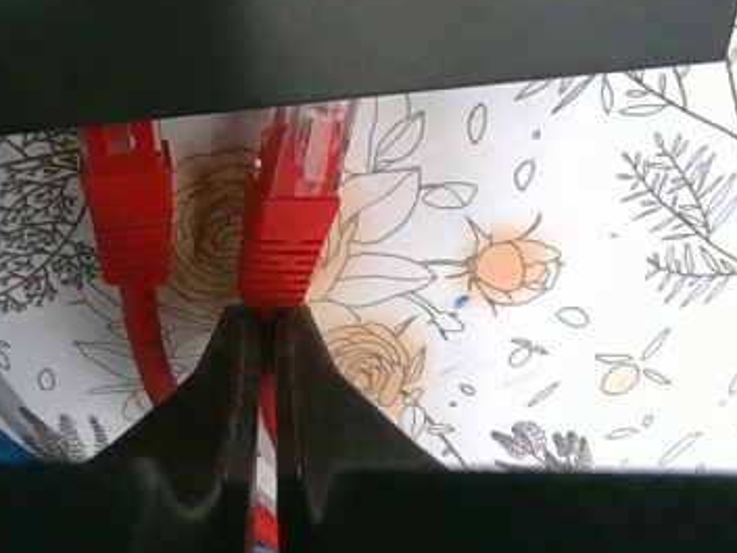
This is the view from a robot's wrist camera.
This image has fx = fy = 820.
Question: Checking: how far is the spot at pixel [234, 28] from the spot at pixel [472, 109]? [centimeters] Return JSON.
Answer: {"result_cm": 5.7}

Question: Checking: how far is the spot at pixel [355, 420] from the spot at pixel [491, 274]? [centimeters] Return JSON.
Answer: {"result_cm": 8.0}

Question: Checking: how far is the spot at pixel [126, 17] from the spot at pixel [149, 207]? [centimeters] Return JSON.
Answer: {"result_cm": 3.6}

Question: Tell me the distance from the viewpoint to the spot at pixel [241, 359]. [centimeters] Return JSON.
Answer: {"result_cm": 11.3}

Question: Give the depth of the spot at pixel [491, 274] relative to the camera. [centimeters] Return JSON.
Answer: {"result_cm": 16.7}

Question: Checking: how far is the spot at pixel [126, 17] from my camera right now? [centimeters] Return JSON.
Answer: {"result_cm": 9.3}

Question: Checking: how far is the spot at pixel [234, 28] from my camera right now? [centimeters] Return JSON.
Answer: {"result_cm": 9.7}

